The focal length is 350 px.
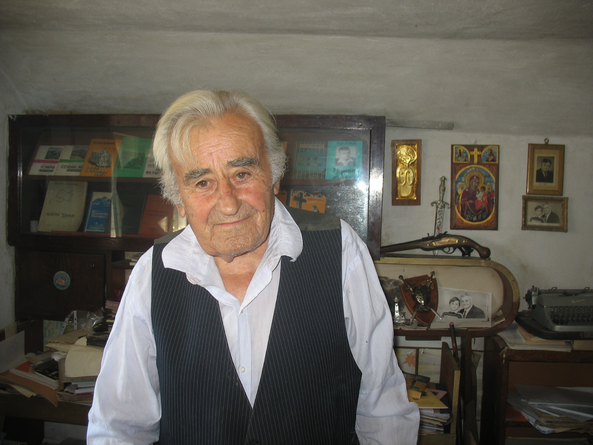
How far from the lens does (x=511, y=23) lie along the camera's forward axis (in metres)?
1.42

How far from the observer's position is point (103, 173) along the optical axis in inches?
75.9

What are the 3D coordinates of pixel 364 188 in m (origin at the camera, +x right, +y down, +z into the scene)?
(0.33, -0.17, 1.71)

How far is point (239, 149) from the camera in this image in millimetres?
915

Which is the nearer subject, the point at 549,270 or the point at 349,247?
the point at 349,247

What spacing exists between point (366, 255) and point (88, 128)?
1.71 m

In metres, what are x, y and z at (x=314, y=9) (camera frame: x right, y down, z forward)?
(0.07, -0.84, 1.39)

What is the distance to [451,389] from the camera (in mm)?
1703

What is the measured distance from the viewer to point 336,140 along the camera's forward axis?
176cm

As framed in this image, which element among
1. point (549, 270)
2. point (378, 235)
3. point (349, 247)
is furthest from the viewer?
point (549, 270)

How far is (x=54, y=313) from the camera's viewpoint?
196cm

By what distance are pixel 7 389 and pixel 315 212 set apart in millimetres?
2008

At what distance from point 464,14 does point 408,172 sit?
833mm

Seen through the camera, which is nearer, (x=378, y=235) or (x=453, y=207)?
(x=378, y=235)

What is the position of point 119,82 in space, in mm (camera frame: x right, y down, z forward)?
(-942, -744, 1865)

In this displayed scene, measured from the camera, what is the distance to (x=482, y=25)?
1.44m

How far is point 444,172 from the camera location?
6.68 ft

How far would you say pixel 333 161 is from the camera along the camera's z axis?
1.80 metres

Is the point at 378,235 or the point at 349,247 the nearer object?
the point at 349,247

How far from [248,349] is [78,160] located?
1652 millimetres

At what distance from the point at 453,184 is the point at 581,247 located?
0.82m

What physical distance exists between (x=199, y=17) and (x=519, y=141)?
5.92 feet

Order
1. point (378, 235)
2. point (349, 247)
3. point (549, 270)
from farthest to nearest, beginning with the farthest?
point (549, 270) > point (378, 235) > point (349, 247)
